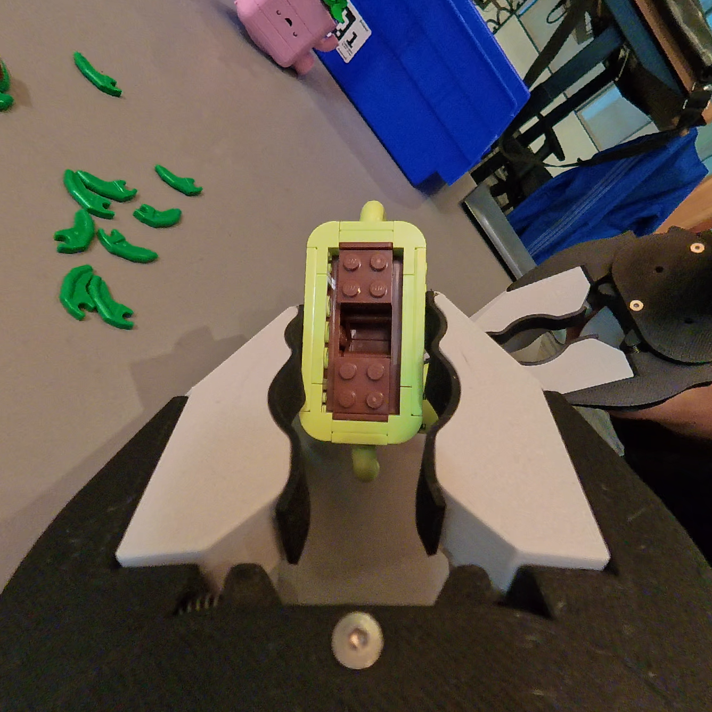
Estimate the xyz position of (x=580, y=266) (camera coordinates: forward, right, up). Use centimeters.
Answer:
(23.1, 12.4, 5.0)

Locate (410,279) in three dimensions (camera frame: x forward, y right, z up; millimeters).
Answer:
(123, 16, 22)

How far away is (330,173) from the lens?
283mm

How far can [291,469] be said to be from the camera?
0.077 meters

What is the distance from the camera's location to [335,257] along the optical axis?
0.131 metres

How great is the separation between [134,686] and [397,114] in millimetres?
390

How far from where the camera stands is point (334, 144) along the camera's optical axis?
0.306 metres

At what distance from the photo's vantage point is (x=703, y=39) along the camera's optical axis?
1.146 m

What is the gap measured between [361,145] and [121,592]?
1.136 ft

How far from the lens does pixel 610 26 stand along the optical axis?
1.289 meters

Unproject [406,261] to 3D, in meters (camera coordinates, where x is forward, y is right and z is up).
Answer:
(0.123, 0.015, 0.028)

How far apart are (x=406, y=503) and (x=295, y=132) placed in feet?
0.767

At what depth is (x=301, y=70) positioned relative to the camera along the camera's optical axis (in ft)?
1.000

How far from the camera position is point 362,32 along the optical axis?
1.078 ft

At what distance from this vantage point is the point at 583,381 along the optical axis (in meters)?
0.211
